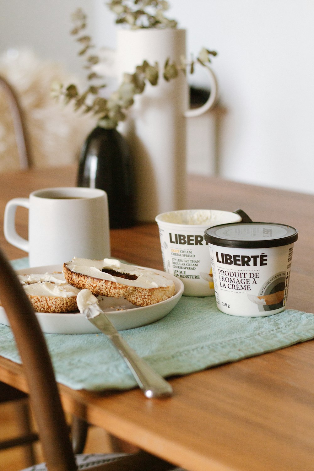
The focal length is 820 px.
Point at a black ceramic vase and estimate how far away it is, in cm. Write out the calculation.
Location: (109, 173)
Endpoints: (96, 127), (125, 226)
Apparent span = √((125 - 96)² + (226 - 127)²) = 103 px
Actual span ≈ 15.4 cm
Depth = focal length · actual span / apparent span = 820 · 15.4 / 103 = 122.6 cm
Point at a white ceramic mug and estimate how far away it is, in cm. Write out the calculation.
Location: (61, 224)
Endpoints: (3, 227), (108, 223)
Apparent span = √((108 - 3)² + (227 - 223)²) = 105 px
Actual span ≈ 12.3 cm
Depth = focal length · actual span / apparent span = 820 · 12.3 / 105 = 96.1 cm
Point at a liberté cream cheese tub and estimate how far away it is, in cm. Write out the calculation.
Location: (251, 266)
Endpoints: (250, 316), (251, 222)
Apparent span = √((251 - 250)² + (316 - 222)²) = 94 px
Actual span ≈ 9.4 cm
Depth = focal length · actual span / apparent span = 820 · 9.4 / 94 = 82.0 cm
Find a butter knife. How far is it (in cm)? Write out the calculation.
Location: (124, 349)
Endpoints: (78, 293), (163, 396)
Apparent span = √((163 - 78)² + (396 - 293)²) = 134 px
Actual span ≈ 11.8 cm
Depth = focal length · actual span / apparent span = 820 · 11.8 / 134 = 72.2 cm
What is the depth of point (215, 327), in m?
0.811
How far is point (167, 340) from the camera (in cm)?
78.1
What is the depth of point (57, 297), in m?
0.801
